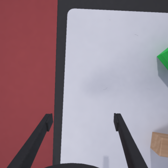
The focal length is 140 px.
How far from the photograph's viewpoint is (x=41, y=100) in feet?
3.278

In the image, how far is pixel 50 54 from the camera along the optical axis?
39.90 inches

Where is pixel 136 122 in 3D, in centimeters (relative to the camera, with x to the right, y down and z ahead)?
(8.7, 6.3, 22.7)

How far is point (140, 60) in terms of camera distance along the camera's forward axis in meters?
0.232

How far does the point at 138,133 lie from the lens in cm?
22.6

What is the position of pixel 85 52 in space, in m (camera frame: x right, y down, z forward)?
(0.002, -0.053, 0.235)

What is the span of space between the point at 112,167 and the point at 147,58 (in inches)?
7.42

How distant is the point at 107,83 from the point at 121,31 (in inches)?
3.64

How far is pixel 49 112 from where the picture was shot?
99.3 centimetres

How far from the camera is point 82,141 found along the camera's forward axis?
0.747ft

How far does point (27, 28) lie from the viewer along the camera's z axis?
1.027 m

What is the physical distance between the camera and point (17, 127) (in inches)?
39.14

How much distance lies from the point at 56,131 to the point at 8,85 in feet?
3.018

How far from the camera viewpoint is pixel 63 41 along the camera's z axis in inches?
9.43

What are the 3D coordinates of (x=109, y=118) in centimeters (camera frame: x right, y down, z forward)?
(4.3, 5.6, 22.8)
